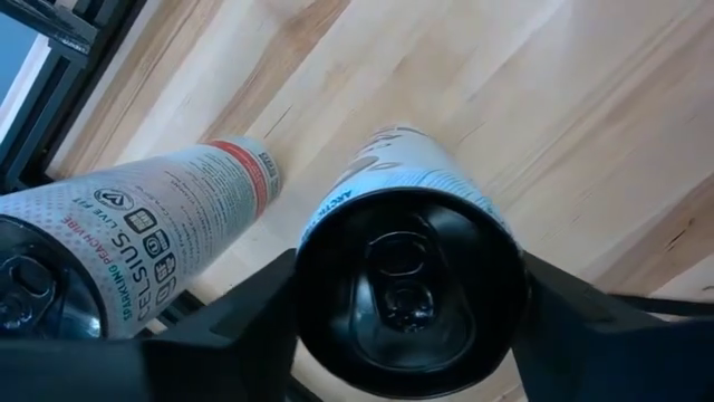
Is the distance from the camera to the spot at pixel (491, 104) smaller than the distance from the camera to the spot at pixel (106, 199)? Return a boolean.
False
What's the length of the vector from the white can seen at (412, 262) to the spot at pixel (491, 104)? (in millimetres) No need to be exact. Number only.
159
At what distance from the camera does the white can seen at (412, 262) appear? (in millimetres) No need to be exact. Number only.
87
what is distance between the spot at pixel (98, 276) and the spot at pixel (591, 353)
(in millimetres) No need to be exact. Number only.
116
